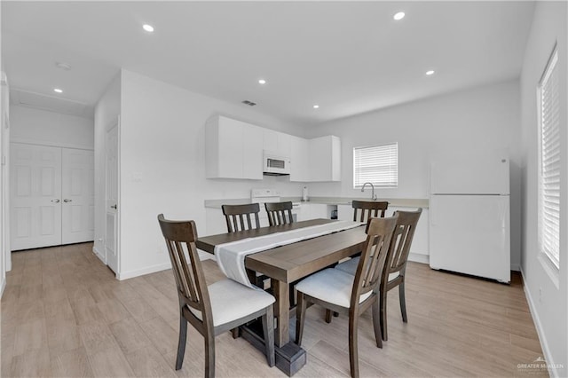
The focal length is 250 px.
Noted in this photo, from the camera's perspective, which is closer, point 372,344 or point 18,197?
point 372,344

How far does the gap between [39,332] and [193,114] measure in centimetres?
295

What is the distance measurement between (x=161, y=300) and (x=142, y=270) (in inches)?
36.2

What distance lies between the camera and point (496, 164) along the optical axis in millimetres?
2984

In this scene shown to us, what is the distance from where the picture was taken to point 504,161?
2949mm

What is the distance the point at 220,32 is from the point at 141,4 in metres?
0.64

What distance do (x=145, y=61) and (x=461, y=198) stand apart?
4162 mm

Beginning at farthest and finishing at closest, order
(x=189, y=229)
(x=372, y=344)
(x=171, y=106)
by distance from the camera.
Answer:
(x=171, y=106) → (x=372, y=344) → (x=189, y=229)

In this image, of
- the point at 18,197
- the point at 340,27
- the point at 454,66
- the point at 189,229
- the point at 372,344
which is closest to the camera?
the point at 189,229

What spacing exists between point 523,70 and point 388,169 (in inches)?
83.4

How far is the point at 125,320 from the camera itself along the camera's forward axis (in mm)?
2123

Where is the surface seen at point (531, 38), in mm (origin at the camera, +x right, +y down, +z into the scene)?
(2253, -1371, 2270)

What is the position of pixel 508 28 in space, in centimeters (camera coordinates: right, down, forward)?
(202, -145, 225)

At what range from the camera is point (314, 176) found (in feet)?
17.0

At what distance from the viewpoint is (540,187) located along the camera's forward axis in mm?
2049

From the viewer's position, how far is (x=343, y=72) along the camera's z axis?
10.1 ft

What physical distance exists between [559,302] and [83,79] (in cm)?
511

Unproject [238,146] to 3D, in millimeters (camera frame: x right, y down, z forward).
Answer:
(-723, -667, 3939)

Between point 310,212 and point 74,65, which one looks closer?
point 74,65

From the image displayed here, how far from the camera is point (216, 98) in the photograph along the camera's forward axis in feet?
13.1

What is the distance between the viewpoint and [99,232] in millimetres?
4055

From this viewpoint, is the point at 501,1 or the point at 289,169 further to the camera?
the point at 289,169

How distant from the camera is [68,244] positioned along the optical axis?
16.4ft
